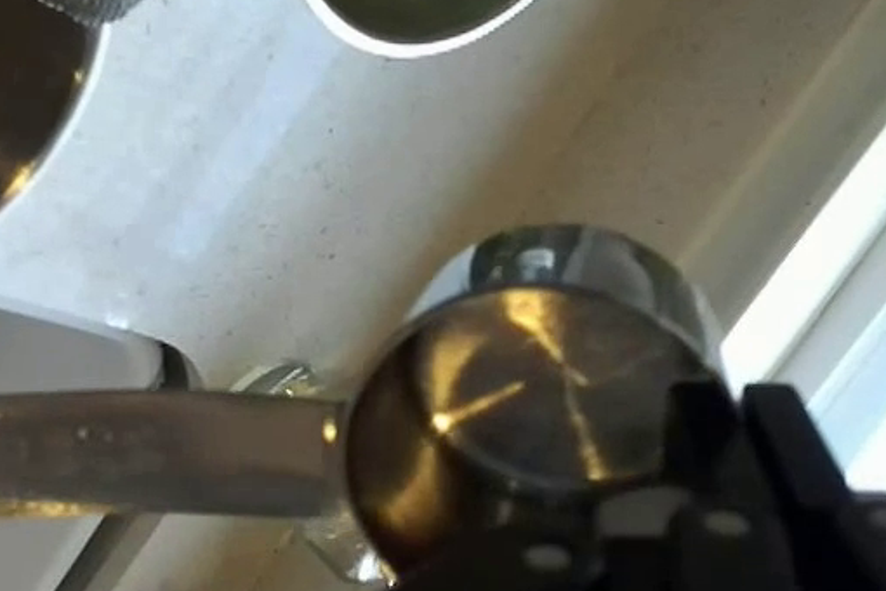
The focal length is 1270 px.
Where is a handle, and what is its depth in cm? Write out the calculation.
Pixel: (75, 454)
Edges: (68, 393), (68, 517)
Size in the image = 517 − 393 = 124 px
Physical size ≈ 1.9 cm
Distance from the camera = focal length × physical size ÷ size in the image = 1270 × 1.9 ÷ 124 = 19.5 cm
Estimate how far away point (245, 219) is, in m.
0.628
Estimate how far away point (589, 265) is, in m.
0.174
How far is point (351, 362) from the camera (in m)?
0.779
